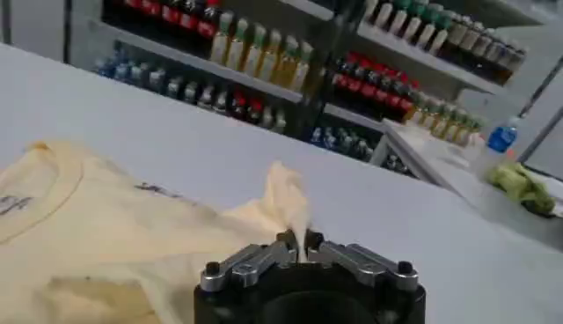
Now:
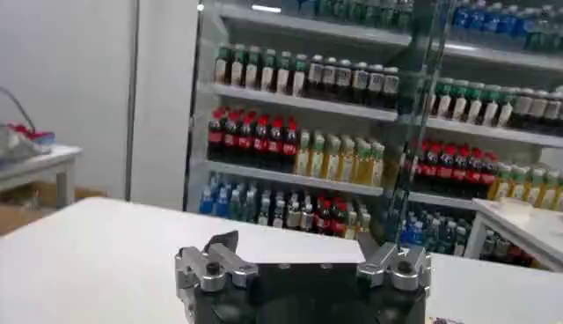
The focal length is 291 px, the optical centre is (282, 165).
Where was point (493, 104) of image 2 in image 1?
[431, 26]
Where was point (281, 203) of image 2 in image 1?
[190, 93]
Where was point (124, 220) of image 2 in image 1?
out of view
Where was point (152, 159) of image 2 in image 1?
[40, 16]
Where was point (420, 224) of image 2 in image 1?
[333, 139]
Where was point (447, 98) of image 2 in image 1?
[389, 6]
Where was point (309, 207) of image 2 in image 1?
[221, 102]
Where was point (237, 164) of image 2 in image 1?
[139, 33]
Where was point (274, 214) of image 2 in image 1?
hidden
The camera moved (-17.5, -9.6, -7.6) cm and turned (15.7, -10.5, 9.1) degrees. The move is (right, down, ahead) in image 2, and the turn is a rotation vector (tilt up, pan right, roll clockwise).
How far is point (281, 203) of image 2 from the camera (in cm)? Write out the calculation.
Same point in image 1: (190, 93)
Lens distortion: small
Corrected for the turn = (190, 93) rotated by (-15.7, 10.5, -9.1) degrees = (244, 186)
Parallax in x = 244 − 281 = -37 px
Pixels from centre = 244 − 282 = -38 px
Depth = (focal length × move right − pixels from centre × move ahead) ÷ parallax = (291 × (-17.5) − (-38) × (-7.6)) ÷ (-37) = (-5092.5 − 288.8) ÷ (-37) = -5381.3 ÷ (-37) = 145.4 cm
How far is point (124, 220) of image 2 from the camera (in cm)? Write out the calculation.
Same point in image 1: out of view, so can't triangulate
Depth ≈ 57.7 cm
